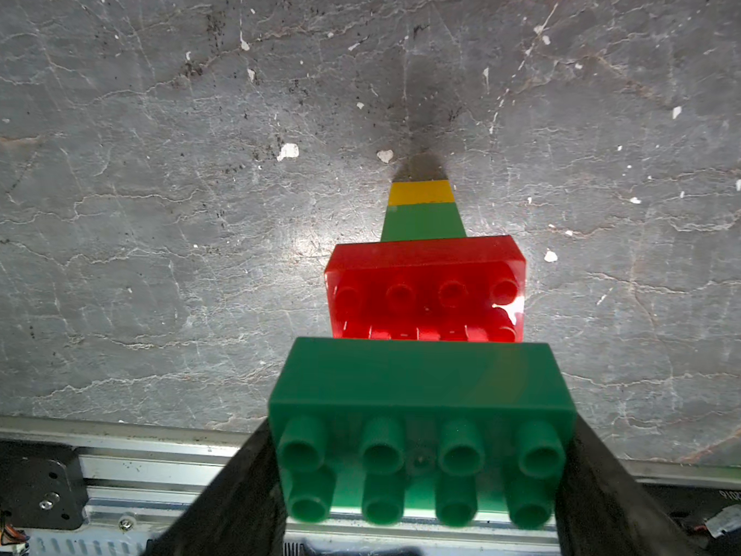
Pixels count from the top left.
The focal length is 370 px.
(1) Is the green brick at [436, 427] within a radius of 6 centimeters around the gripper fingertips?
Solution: yes
